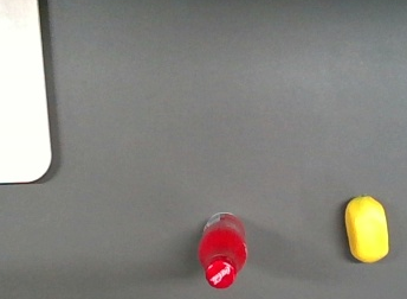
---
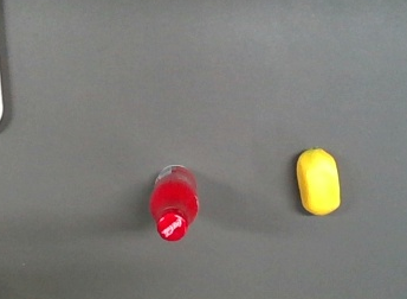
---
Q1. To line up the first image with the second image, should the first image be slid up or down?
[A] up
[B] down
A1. A

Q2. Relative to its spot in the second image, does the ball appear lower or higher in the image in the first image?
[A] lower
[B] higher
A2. A

